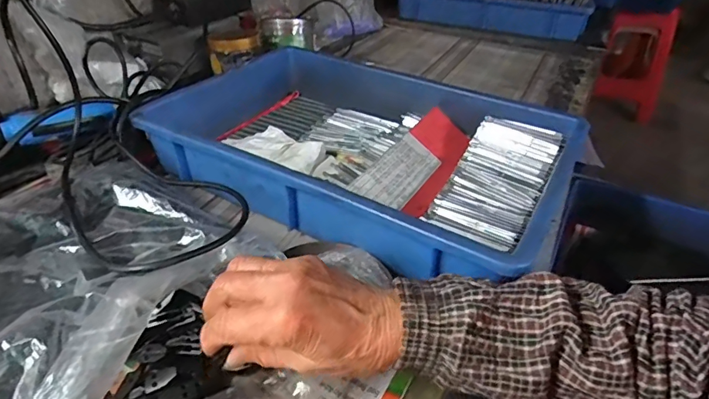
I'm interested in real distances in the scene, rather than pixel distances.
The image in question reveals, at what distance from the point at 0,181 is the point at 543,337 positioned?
0.56 meters

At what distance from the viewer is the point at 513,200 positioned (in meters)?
0.48

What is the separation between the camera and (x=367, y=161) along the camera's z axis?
56.4 centimetres

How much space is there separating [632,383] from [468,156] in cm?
30.6

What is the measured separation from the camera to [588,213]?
702 millimetres

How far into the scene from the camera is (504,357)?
282 millimetres

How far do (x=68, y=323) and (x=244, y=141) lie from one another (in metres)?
0.35

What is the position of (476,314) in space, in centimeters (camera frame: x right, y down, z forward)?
(7.3, 6.9, 27.9)

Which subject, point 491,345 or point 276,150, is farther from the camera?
point 276,150

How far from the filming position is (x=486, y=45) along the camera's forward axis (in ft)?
3.40

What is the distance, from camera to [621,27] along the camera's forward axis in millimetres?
2235

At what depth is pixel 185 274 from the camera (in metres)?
0.32

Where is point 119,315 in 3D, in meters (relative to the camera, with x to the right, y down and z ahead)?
(-0.134, 0.067, 0.266)

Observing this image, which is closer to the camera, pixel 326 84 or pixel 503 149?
pixel 503 149

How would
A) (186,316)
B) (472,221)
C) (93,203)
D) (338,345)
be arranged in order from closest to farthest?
(338,345) → (186,316) → (93,203) → (472,221)

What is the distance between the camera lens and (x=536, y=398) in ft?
0.91

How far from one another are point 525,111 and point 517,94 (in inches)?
11.36

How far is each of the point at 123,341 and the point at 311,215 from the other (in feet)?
0.68

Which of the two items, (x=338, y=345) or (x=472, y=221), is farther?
(x=472, y=221)

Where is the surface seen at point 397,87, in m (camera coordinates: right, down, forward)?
(0.058, -0.152, 0.632)

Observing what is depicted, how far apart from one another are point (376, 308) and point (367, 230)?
0.13 metres

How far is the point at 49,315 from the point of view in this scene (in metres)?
0.27

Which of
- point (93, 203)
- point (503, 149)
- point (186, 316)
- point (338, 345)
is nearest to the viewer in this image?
point (338, 345)
